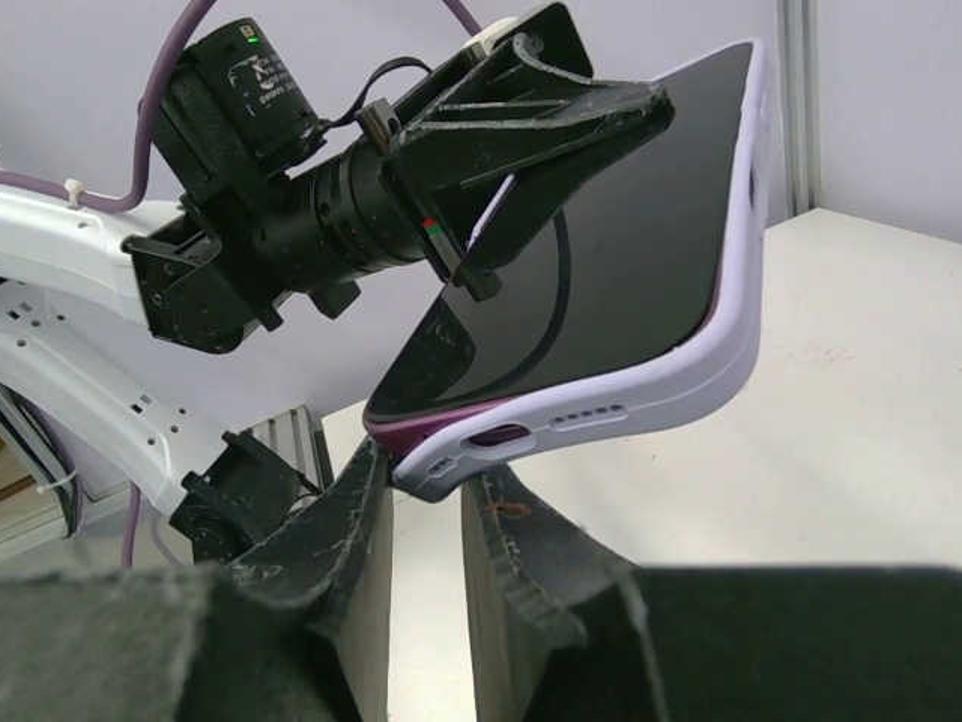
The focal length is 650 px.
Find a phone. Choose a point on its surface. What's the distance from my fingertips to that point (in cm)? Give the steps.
Where the fingertips would meet: at (431, 444), depth ≈ 14.9 cm
Phone: at (606, 349), depth ≈ 10.1 cm
Ahead = object depth - fingertip depth = 10.1 - 14.9 = -4.8 cm
Right of the fingertips ≈ 2.8 cm
Down from the fingertips ≈ -2.0 cm
Straight-line distance = sqrt(ahead^2 + right^2 + down^2) = sqrt((-4.8)^2 + 2.8^2 + (-2.0)^2) = 5.9 cm
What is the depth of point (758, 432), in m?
0.55
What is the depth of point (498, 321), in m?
0.14
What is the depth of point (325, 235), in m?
0.29
